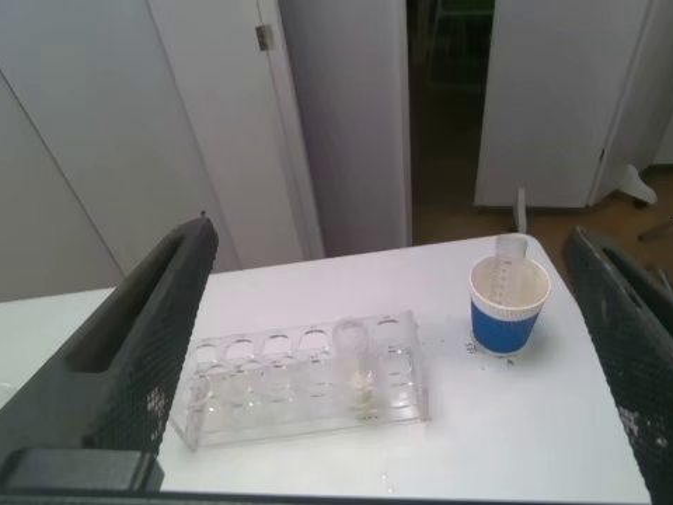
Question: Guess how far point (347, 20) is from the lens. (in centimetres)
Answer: 99.0 centimetres

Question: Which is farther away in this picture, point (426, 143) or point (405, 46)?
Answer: Point (426, 143)

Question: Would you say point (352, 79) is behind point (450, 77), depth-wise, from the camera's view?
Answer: No

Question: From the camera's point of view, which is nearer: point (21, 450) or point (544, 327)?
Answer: Point (21, 450)

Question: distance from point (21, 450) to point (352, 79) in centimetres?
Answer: 110.8 centimetres

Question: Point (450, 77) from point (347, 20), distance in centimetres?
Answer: 175.4 centimetres

